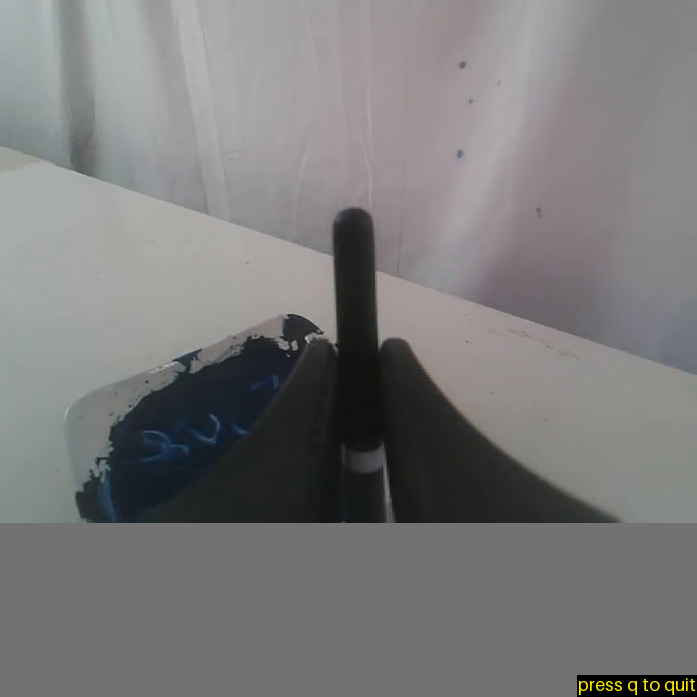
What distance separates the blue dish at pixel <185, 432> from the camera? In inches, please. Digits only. 17.4
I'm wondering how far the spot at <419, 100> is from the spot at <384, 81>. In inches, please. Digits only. 2.1
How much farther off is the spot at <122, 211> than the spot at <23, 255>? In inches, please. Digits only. 5.9
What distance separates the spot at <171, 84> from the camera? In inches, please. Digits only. 35.7
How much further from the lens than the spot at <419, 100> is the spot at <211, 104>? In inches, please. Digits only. 8.6
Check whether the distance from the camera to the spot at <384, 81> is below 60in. Yes
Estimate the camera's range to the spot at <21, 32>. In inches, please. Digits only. 45.0
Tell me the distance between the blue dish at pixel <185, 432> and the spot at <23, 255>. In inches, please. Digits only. 18.4
